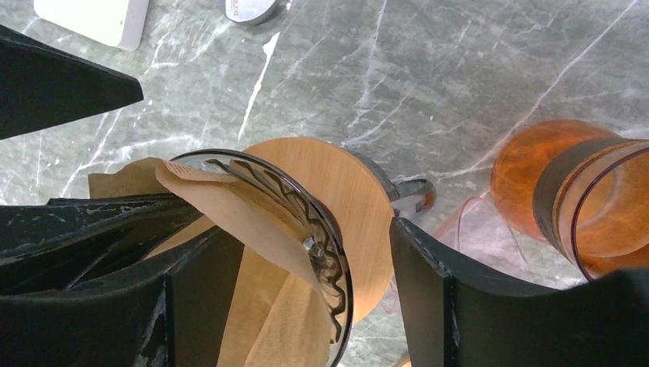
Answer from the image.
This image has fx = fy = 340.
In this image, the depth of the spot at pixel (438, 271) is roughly 8.5 centimeters.
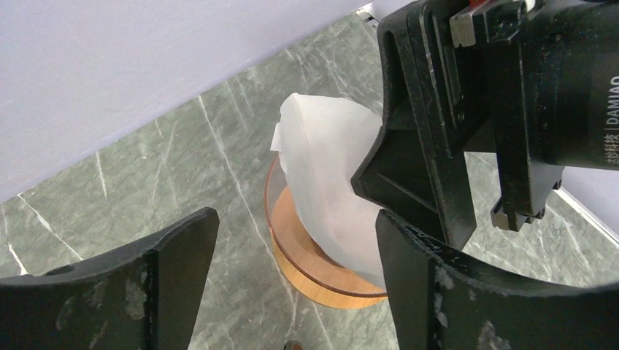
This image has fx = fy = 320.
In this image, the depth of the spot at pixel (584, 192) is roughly 49.3 centimeters.
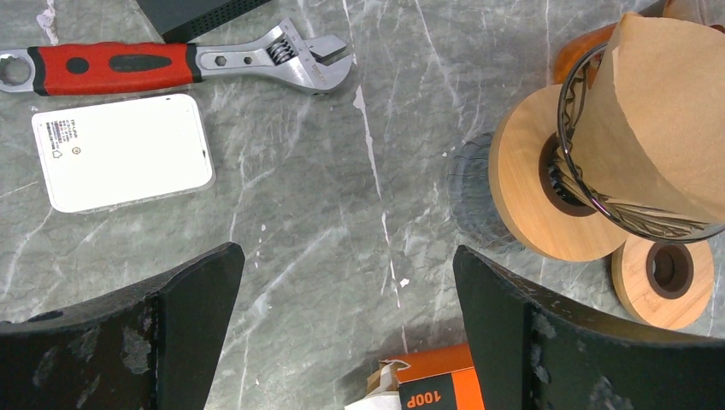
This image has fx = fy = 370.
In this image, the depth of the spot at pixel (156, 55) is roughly 27.0 centimeters.
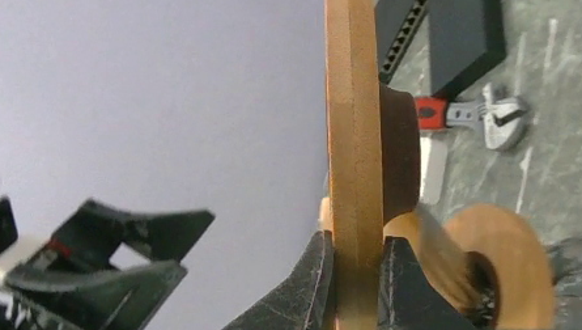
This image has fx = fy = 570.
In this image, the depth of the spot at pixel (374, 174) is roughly 12.3 centimeters.
